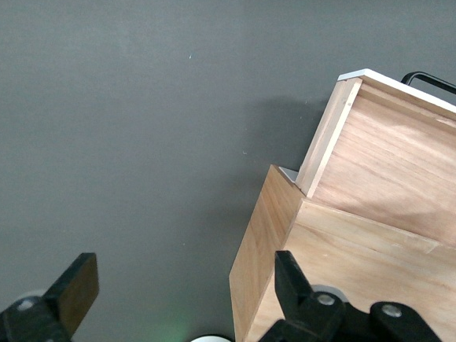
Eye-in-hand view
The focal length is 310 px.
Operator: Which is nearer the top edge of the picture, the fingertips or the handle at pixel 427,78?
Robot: The handle at pixel 427,78.
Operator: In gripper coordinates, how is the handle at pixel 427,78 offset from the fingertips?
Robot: Right by 12.3 in; up by 5.8 in; forward by 10.4 in.
